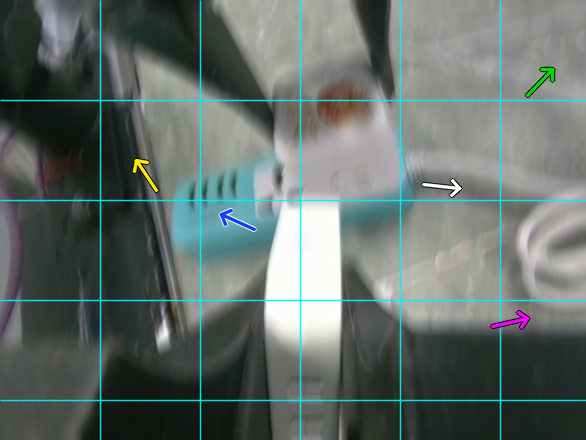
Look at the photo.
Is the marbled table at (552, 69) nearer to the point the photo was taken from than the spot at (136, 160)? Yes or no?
Yes.
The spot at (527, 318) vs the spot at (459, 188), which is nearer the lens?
The spot at (527, 318).
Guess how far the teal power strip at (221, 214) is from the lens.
29.0 cm.
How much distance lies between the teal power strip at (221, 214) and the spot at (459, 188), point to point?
15.4 cm.
